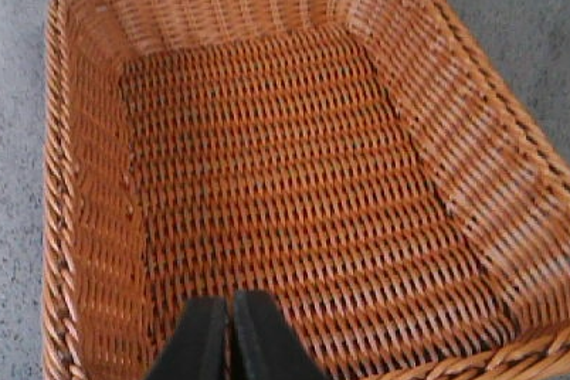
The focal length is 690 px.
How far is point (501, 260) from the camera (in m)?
0.343
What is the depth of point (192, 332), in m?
0.098
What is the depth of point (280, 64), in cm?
47.4
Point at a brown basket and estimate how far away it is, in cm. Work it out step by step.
Pixel: (94, 263)
Edge pixels: (46, 222), (549, 146)
Span in the image = sqrt((549 - 46)^2 + (222 - 146)^2) = 509 px
True span: about 24.0 cm
Depth = focal length * true span / span in the image = 690 * 24.0 / 509 = 32.5 cm
